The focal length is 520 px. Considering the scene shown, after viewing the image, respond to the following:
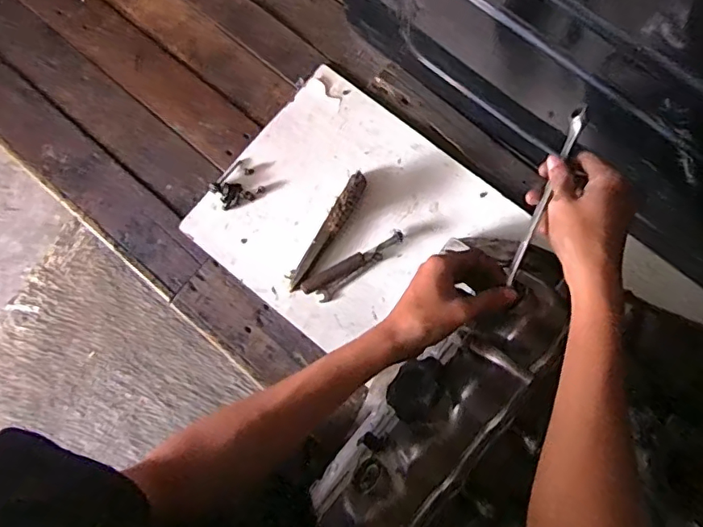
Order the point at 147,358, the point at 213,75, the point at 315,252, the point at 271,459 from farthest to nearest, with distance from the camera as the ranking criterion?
1. the point at 147,358
2. the point at 213,75
3. the point at 315,252
4. the point at 271,459

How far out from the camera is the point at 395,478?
466mm

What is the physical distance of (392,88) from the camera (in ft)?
2.81

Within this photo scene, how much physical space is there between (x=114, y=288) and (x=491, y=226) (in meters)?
1.11

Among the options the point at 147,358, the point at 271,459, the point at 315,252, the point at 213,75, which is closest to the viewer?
the point at 271,459

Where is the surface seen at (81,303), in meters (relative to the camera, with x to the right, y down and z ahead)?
(-0.758, 0.112, 1.468)

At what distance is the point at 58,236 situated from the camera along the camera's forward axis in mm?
1489

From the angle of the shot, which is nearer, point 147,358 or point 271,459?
point 271,459

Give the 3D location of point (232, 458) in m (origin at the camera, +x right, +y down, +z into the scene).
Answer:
(-0.101, 0.165, 0.445)

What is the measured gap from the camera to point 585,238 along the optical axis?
0.41m

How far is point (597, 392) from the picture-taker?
366mm

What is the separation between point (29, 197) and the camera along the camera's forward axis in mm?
1592

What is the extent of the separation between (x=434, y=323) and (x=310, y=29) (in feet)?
2.10

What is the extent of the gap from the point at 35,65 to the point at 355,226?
24.69 inches

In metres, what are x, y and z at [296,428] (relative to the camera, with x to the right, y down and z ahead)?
(-0.049, 0.146, 0.464)

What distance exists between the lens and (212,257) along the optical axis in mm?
806

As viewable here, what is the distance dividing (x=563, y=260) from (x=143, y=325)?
1.27m

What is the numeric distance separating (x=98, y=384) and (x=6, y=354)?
265mm

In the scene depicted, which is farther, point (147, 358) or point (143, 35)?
point (147, 358)

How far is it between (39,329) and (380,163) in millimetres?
1146

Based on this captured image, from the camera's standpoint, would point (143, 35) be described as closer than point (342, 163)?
No

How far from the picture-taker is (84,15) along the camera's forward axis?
91.4cm

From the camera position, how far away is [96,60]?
0.92 metres
